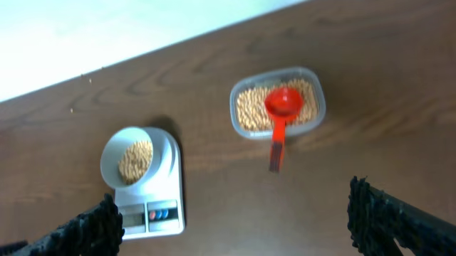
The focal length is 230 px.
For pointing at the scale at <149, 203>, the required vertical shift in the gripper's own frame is down.
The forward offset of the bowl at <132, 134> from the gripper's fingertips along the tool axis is 34.6 cm.
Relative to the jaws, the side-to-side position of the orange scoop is 10.1 cm to the right.
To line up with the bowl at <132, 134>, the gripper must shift left.
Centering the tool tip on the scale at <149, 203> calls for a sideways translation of 15.4 cm to the left.
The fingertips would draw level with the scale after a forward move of 28.2 cm.
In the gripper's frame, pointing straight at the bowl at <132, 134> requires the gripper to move down.
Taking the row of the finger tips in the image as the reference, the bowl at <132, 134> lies above it.
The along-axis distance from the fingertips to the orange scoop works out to 32.0 cm.
